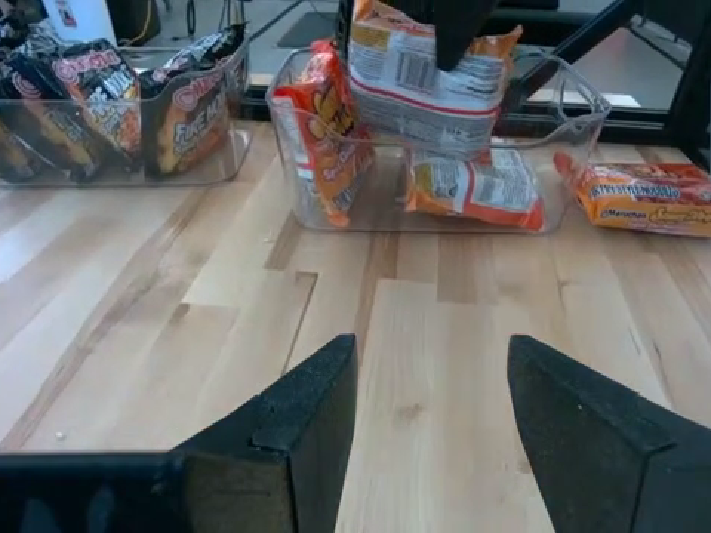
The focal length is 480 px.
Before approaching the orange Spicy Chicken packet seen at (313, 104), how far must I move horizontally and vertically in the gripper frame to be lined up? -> 68 millimeters left, 50 millimeters up
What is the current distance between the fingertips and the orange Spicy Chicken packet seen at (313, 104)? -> About 284 millimeters
